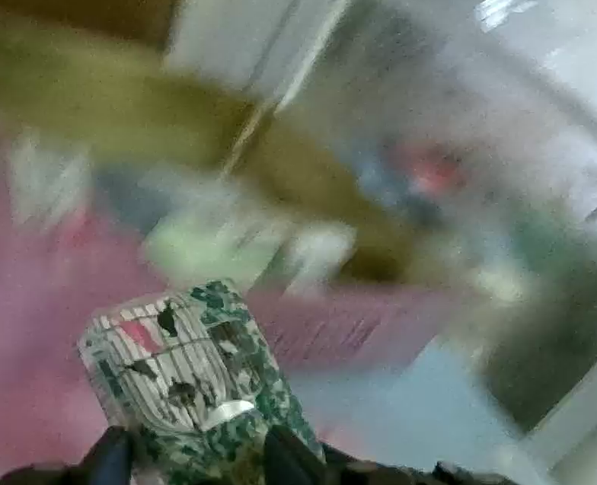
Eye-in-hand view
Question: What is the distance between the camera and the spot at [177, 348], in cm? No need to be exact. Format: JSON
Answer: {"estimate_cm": 14}

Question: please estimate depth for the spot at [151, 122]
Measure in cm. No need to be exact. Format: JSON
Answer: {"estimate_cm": 50}

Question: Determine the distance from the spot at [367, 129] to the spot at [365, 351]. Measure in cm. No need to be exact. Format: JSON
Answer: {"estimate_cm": 36}

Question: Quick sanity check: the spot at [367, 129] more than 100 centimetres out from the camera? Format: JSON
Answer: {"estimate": false}

